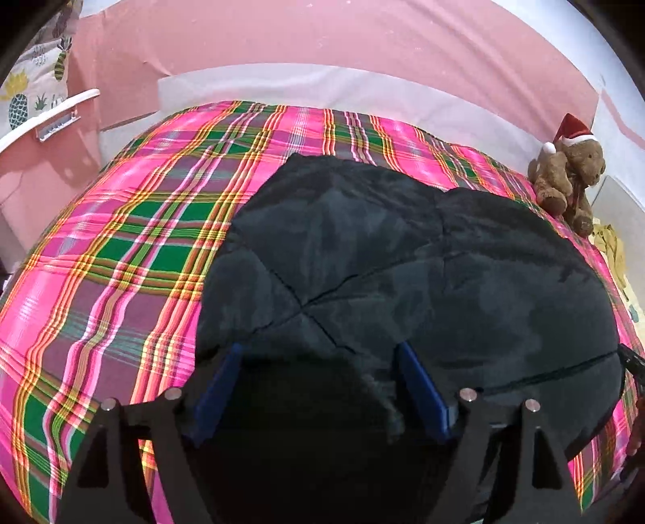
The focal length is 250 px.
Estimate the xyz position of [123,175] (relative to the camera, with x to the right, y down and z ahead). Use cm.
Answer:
(-32.7, -16.9, 29.3)

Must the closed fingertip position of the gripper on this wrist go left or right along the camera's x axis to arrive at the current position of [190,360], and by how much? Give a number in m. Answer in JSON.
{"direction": "left", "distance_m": 0.087}

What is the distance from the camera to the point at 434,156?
0.521m

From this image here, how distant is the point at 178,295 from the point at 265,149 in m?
0.329

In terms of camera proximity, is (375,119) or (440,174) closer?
(440,174)

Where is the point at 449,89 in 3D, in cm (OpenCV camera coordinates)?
(41.0, -58.7, 53.1)

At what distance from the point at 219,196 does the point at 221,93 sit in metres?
0.592

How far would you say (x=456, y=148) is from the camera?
629mm

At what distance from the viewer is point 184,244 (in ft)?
0.728

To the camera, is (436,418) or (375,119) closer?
(436,418)

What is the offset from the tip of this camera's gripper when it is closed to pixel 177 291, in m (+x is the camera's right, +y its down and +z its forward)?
(-0.117, -0.022, 0.053)

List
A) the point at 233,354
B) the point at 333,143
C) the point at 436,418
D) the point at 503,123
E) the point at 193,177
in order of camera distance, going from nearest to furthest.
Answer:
the point at 436,418 → the point at 233,354 → the point at 193,177 → the point at 333,143 → the point at 503,123

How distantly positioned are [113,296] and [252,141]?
37.2cm

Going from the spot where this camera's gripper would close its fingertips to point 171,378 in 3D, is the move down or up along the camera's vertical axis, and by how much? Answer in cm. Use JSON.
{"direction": "down", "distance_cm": 3.3}

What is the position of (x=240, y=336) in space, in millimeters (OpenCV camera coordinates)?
(-38, 29, 114)

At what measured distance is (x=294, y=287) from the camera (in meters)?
0.126

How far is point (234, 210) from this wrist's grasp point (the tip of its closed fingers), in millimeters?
202

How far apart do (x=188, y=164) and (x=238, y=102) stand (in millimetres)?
425

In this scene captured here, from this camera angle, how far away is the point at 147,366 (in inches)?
5.27

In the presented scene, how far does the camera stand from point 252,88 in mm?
581

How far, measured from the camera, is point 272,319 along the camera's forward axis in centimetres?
11.9

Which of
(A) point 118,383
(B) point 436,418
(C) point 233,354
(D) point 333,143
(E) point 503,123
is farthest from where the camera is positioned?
(E) point 503,123

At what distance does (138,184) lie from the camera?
11.00 inches

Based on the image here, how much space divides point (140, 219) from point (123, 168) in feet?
0.659

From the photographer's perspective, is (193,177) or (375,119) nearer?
(193,177)

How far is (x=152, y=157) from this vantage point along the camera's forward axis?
1.117 feet

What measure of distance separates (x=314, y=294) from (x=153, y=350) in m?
0.125
